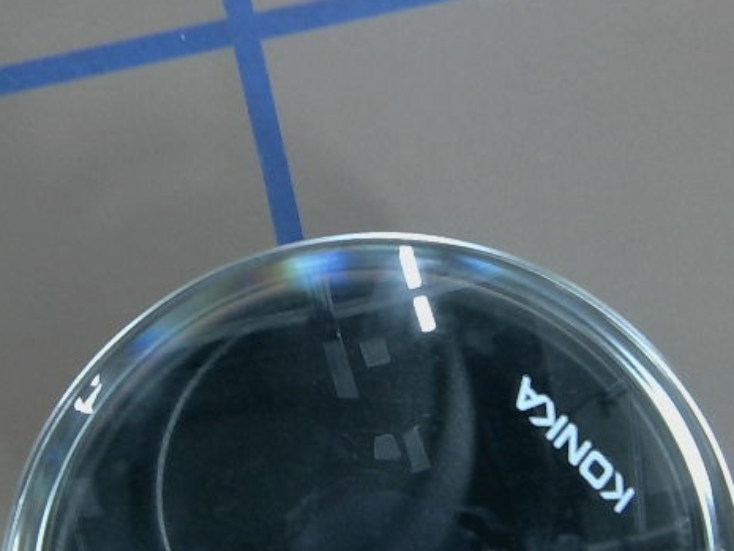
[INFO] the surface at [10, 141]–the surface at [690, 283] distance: 261 millimeters
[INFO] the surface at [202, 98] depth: 267 millimeters
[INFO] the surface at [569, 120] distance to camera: 279 millimeters
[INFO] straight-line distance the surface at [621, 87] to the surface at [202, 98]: 156 millimeters
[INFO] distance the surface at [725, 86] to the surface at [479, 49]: 95 millimeters
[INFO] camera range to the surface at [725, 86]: 284 millimeters
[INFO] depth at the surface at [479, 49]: 275 millimeters
